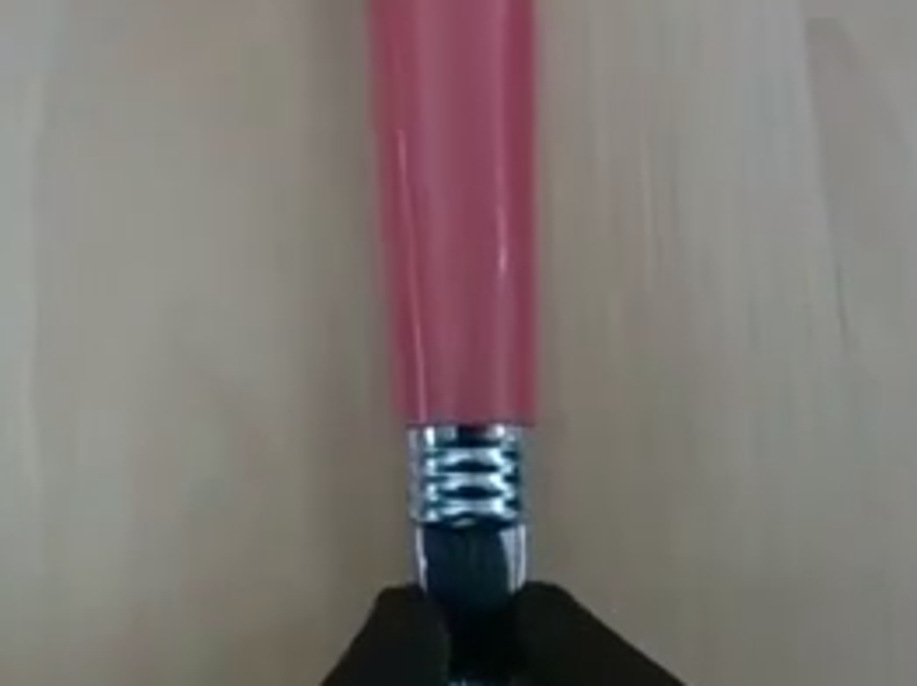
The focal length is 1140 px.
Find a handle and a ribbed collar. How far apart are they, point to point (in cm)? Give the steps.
Handle: at (449, 110), depth ≈ 10.5 cm
Ribbed collar: at (463, 477), depth ≈ 10.3 cm
Gap across the image ≈ 3.4 cm
Depth gap = 10.5 - 10.3 = 0.2 cm
Distance = √(gap across the image² + depth gap²) = √(3.4² + 0.2²) = 3.4 cm
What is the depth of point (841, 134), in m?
0.12
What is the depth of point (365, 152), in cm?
11.4
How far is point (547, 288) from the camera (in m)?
0.11
